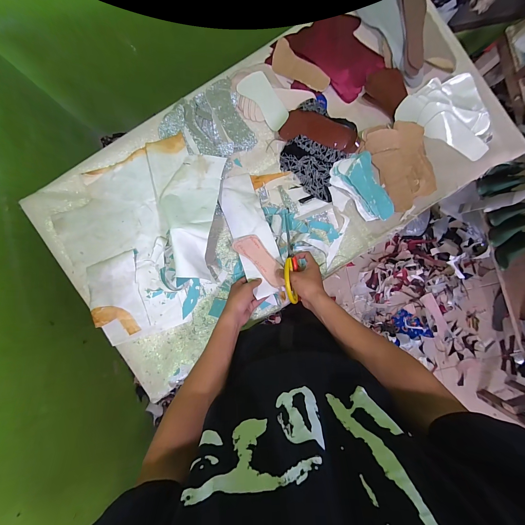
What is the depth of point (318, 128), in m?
0.624
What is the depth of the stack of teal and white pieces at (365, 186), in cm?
64.6
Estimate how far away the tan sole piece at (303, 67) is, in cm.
65.1
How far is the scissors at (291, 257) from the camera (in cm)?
59.8
